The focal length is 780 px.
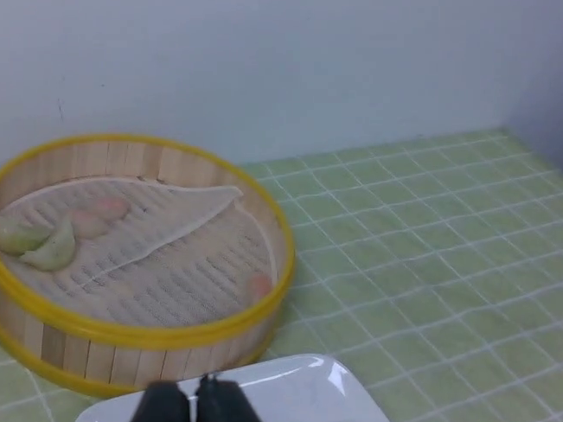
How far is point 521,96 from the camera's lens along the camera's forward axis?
1055 millimetres

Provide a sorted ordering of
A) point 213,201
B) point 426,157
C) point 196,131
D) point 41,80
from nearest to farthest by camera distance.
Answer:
point 41,80
point 213,201
point 196,131
point 426,157

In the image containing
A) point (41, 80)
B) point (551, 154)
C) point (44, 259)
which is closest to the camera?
point (44, 259)

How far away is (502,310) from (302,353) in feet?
0.719

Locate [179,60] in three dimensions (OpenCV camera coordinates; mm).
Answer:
(-95, -141, 727)

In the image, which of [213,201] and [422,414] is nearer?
[422,414]

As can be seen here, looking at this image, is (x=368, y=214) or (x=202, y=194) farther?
(x=368, y=214)

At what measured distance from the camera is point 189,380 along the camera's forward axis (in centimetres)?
56.4

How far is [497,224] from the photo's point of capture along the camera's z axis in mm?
878

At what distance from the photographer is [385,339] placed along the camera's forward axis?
2.248ft

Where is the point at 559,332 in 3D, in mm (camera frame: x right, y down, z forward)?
(251, 112, 752)

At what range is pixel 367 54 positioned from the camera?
85.6 cm

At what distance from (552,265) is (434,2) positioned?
0.298 meters

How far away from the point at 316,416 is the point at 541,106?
0.665 metres

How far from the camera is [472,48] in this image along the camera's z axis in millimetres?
941

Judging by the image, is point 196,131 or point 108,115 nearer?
point 108,115

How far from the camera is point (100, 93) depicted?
70.3 centimetres

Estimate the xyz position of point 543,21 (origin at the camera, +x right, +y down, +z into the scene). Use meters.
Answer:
(0.303, -0.222, 0.979)

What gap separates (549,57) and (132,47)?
0.576 metres

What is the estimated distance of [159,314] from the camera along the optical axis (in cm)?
60.3

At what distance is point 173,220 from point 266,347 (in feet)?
0.478

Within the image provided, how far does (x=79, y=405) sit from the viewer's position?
0.545 metres

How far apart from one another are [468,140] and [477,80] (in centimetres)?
7.8
